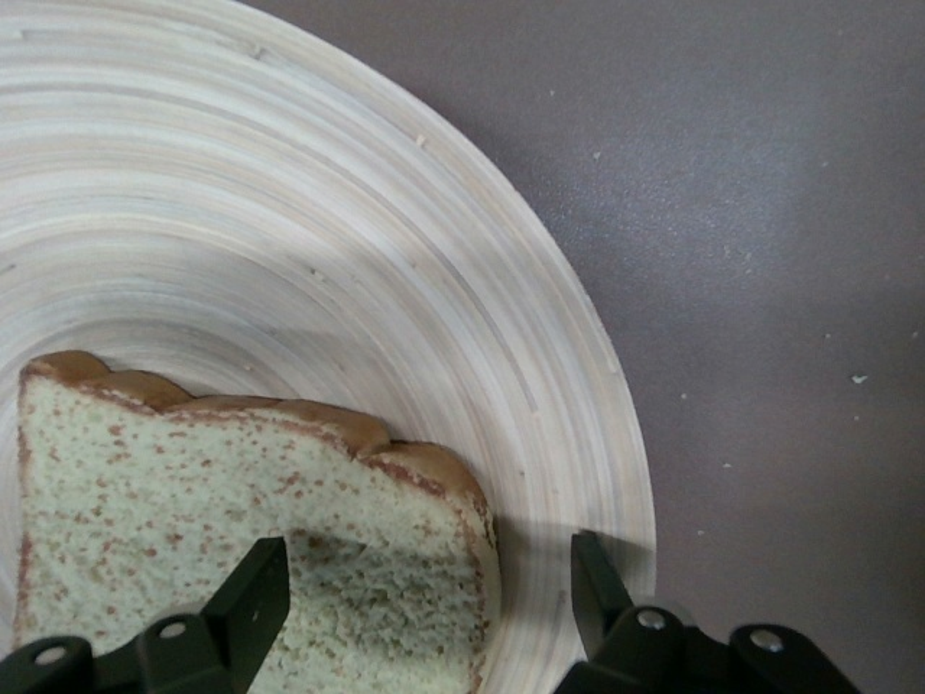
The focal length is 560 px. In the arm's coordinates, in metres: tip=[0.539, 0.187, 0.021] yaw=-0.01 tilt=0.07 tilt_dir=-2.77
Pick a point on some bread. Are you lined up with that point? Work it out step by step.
Bread: at (152, 483)
Spot straight below the gripper: (428, 553)
Error right in the picture ≈ -0.078 m
Error up in the picture ≈ 0.023 m
Picture right, in the arm's axes = (cos(yaw), sin(yaw)) = (cos(-0.01), sin(-0.01)) = (1.000, -0.010)
Picture up, in the arm's axes = (-sin(yaw), cos(yaw)) = (0.010, 1.000)
Move = error right · picture right + error up · picture up = -0.078 · (1.000, -0.010) + 0.023 · (0.010, 1.000) = (-0.078, 0.024) m
New position = tip + move = (0.539, 0.187) + (-0.078, 0.024) = (0.461, 0.211) m
Distance to move = √((-0.078)² + 0.024²) = 0.082 m
Lined up (within 0.02 m)? 0.082 ≥ 0.02, so no
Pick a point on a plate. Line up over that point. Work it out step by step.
Plate: at (239, 216)
Spot straight below the gripper: (428, 553)
Error right in the picture ≈ -0.049 m
Error up in the picture ≈ 0.098 m
Picture right, in the arm's axes = (cos(yaw), sin(yaw)) = (cos(-0.01), sin(-0.01)) = (1.000, -0.010)
Picture up, in the arm's axes = (-sin(yaw), cos(yaw)) = (0.010, 1.000)
Move = error right · picture right + error up · picture up = -0.049 · (1.000, -0.010) + 0.098 · (0.010, 1.000) = (-0.048, 0.098) m
New position = tip + move = (0.539, 0.187) + (-0.048, 0.098) = (0.491, 0.285) m
Distance to move = √((-0.048)² + 0.098²) = 0.109 m
Lined up before the move (within 0.02 m)? 0.109 ≥ 0.02, so no
